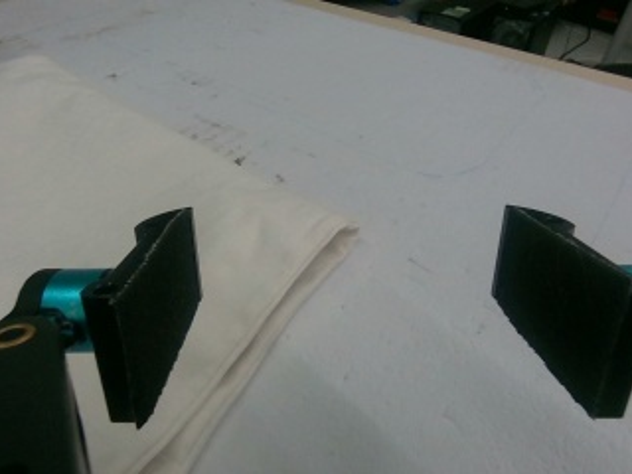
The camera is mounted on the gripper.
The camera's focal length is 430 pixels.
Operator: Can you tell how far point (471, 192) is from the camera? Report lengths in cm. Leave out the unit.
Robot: 24.7
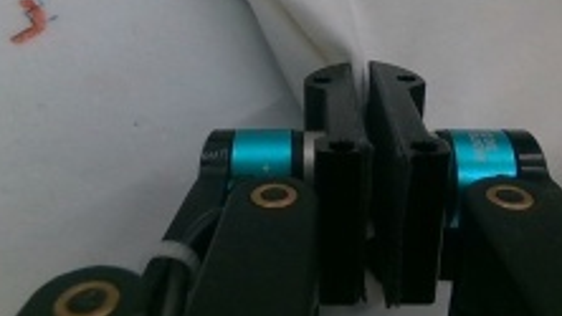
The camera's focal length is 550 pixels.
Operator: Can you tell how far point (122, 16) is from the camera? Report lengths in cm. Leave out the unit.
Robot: 11.9
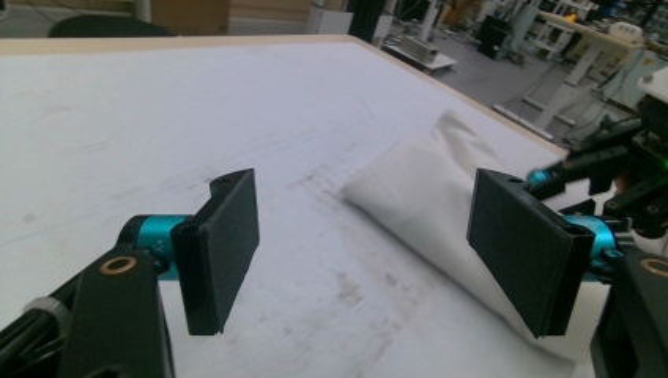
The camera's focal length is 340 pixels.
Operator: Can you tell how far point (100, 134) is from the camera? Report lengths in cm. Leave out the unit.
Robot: 24.0
